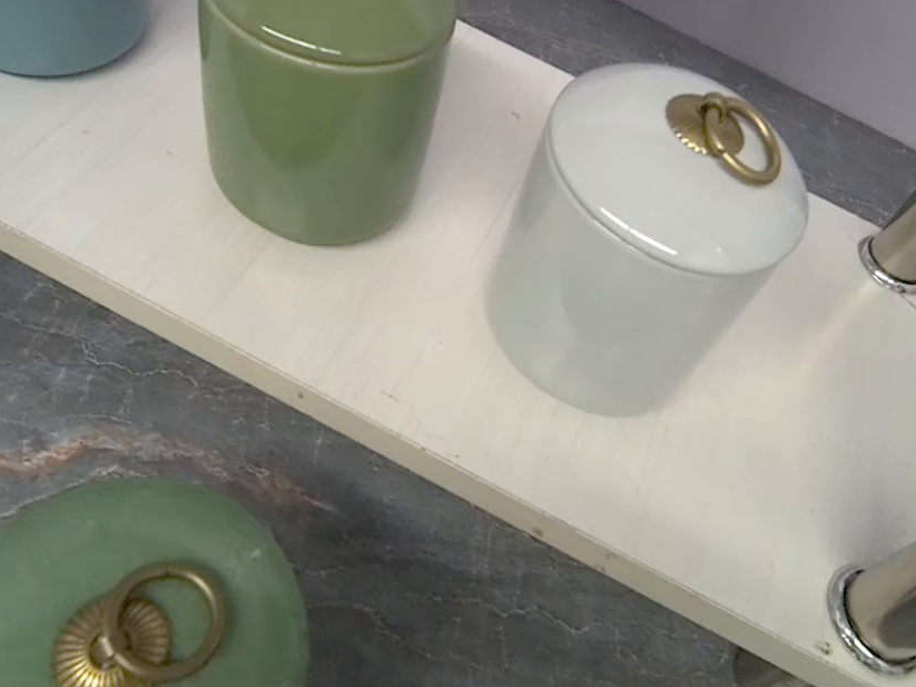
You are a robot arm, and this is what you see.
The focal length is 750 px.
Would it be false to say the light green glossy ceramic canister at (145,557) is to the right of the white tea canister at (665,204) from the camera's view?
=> Yes.
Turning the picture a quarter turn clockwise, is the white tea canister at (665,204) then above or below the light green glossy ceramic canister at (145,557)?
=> Below.
